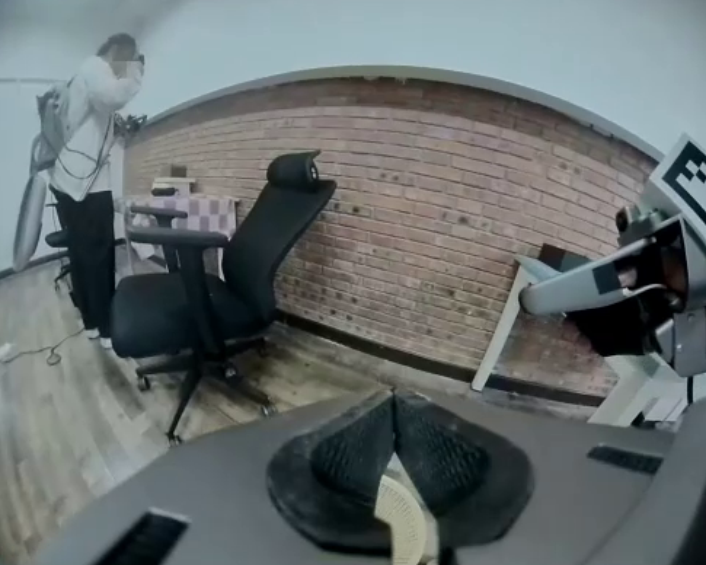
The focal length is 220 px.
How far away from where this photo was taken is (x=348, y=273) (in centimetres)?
116.9

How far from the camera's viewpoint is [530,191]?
710 mm

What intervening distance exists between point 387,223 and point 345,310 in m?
0.542

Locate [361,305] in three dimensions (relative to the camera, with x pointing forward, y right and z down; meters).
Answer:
(1.196, 0.046, 0.123)

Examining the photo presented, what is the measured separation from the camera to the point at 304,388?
3.253ft

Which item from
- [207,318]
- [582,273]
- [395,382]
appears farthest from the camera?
[395,382]

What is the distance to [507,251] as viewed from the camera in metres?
0.825

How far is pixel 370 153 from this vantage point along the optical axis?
0.942m

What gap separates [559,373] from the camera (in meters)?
0.849

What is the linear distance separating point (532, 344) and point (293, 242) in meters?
1.222

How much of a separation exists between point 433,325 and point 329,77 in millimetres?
1376

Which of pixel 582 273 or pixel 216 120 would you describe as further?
pixel 216 120

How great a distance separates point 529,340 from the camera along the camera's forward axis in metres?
0.883

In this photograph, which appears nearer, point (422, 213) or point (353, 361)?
point (422, 213)

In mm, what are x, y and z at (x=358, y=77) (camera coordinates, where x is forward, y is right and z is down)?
(841, -10, -991)

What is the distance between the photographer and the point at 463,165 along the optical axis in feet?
2.618

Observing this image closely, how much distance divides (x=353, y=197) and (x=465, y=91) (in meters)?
0.717

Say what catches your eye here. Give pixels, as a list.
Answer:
- bin (408,532)
- person (88,157)
